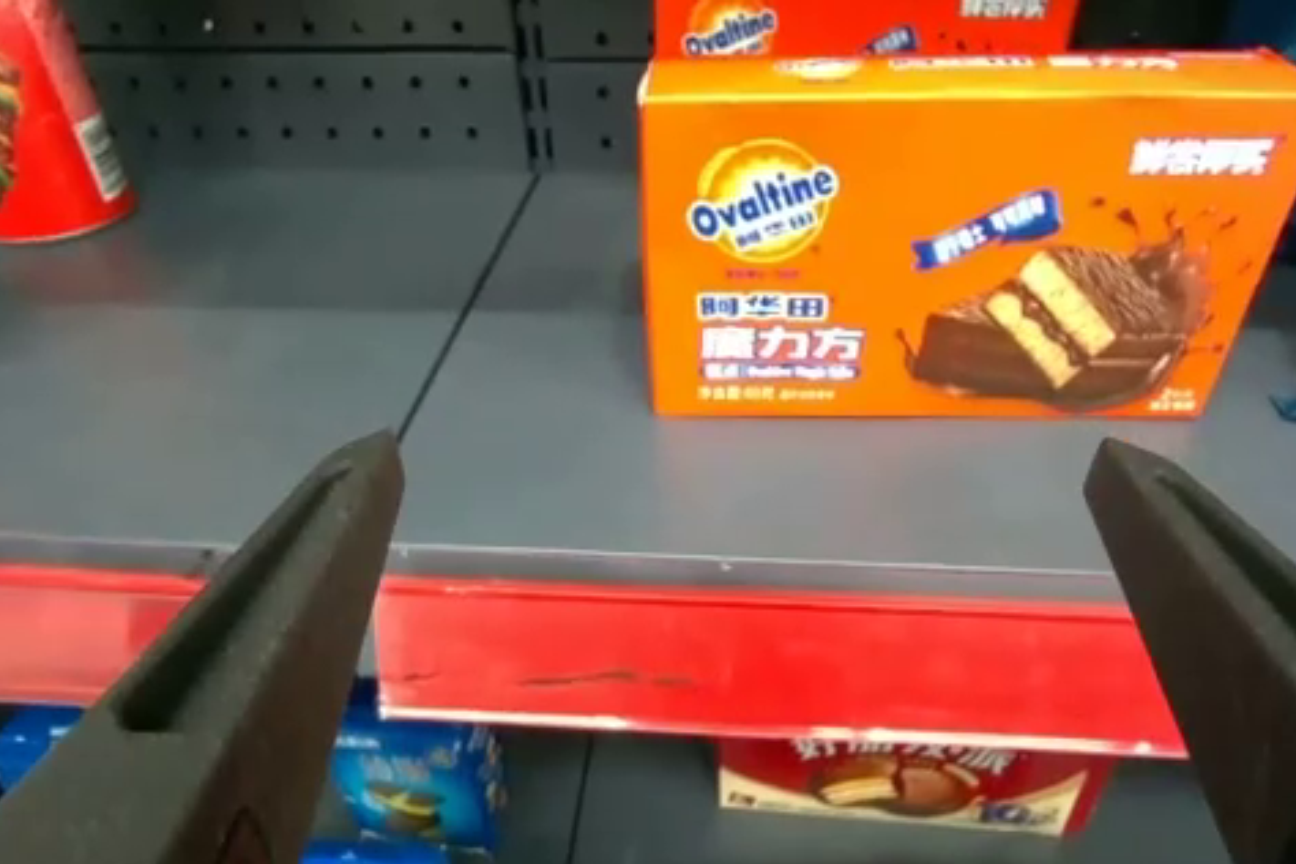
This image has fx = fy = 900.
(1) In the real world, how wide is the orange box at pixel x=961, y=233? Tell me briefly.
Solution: Somewhere near 4.2 inches.
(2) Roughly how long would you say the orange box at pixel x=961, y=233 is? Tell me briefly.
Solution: Probably 7.0 inches.
